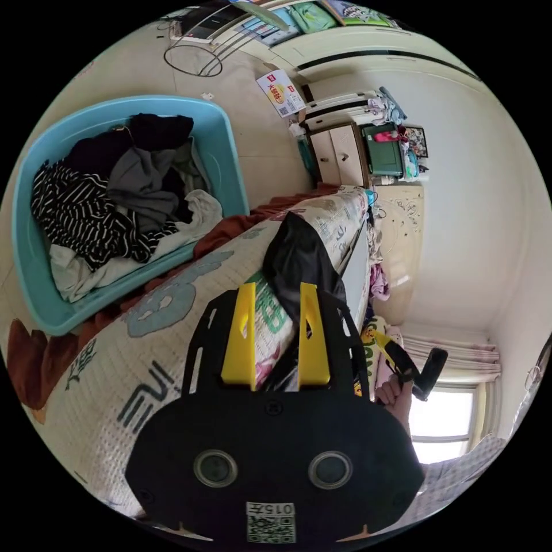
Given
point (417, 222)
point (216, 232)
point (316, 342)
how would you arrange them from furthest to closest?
1. point (417, 222)
2. point (216, 232)
3. point (316, 342)

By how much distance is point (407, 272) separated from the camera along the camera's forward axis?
166.8 cm

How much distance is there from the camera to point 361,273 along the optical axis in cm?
88.1

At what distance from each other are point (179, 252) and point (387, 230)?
6.291 feet

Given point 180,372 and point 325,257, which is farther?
point 325,257

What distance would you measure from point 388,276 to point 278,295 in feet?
6.933

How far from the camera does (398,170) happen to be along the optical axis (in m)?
0.981

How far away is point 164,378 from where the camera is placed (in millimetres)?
104

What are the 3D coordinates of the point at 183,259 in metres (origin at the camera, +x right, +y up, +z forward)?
(-0.196, 0.042, 0.299)

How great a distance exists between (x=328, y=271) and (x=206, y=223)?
0.365 metres

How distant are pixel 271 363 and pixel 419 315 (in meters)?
2.821

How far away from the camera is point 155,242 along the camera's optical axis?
29.6cm

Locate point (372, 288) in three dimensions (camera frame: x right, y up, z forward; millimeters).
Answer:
(1092, -102, 1694)

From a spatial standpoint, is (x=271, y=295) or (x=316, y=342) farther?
(x=271, y=295)

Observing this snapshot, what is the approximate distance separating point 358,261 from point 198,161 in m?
0.768

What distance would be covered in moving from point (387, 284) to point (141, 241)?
2274 millimetres

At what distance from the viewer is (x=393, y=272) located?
1.744 m

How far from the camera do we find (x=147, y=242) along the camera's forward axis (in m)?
0.279

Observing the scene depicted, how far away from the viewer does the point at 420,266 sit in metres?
1.553

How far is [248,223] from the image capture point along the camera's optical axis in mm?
368

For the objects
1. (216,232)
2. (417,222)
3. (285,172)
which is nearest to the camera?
(216,232)

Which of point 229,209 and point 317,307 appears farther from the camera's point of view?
point 229,209

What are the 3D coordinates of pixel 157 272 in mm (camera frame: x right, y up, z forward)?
(-228, 14, 253)
